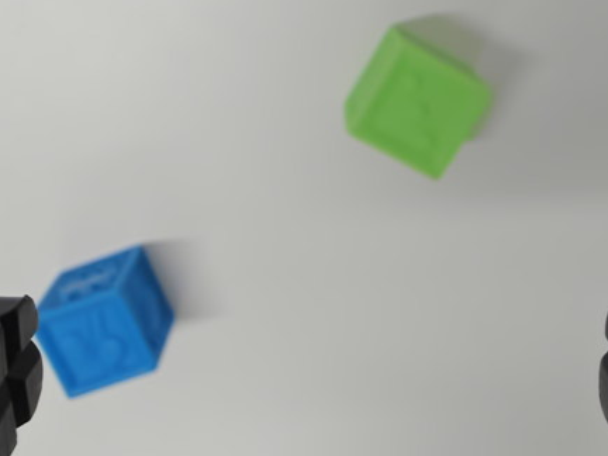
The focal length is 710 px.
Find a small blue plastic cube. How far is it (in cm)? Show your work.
Location: (107, 315)
Opposite edges: (84, 264), (124, 378)
Apparent size = √((124 − 84)² + (378 − 264)²) = 121 px
True size ≈ 7.2 cm
Distance from the camera = focal length × true size ÷ apparent size = 710 × 7.2 ÷ 121 = 42.2 cm
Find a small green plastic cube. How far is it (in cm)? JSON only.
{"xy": [417, 102], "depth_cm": 35.4}
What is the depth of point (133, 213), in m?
0.426
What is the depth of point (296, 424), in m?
0.469
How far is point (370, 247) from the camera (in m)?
0.434
